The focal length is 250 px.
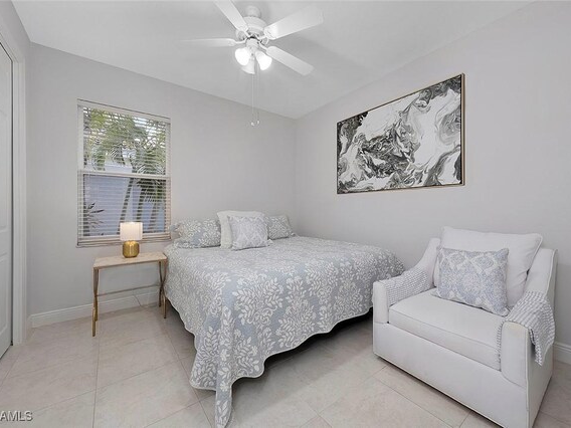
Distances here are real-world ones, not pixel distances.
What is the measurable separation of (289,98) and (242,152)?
1002mm

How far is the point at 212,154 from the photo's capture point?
11.0 ft

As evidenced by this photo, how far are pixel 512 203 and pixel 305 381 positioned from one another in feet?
7.06

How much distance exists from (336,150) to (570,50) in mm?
2207

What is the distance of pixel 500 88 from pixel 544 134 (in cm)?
52

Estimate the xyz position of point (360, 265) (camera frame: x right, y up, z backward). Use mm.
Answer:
(667, -462, -2201)

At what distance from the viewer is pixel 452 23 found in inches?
82.9

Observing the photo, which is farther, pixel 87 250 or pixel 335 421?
pixel 87 250

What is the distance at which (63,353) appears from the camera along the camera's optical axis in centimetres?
192

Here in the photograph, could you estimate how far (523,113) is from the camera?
77.7 inches

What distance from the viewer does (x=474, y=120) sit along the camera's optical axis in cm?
221

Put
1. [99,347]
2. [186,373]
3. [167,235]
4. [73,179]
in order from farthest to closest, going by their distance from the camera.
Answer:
[167,235]
[73,179]
[99,347]
[186,373]

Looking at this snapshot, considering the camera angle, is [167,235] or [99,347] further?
[167,235]

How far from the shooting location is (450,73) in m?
2.36

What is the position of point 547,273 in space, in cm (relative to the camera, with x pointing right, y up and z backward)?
(169, -38, -159)

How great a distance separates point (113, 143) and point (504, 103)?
379 centimetres

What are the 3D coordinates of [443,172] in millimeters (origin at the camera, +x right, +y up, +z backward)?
(1548, 411, -2413)

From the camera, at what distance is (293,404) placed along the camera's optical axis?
1.45 m

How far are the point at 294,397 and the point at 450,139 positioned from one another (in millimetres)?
2546

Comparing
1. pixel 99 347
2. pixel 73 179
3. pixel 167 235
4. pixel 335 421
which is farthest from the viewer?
pixel 167 235

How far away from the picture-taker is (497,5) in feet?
6.33

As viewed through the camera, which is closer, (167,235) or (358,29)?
(358,29)

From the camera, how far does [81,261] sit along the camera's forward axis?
2531 millimetres
